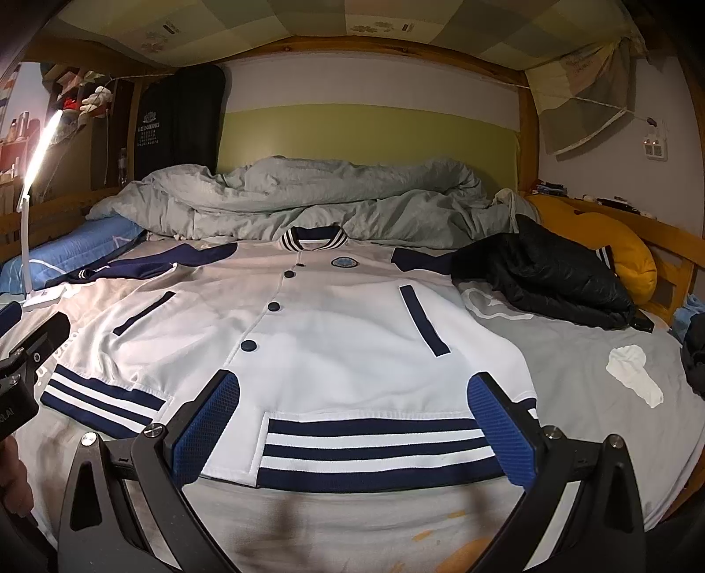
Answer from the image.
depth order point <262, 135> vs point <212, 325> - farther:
point <262, 135>
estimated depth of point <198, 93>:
84cm
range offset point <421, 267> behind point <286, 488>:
42cm
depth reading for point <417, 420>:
19cm
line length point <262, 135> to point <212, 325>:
107cm
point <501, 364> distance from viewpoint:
23cm
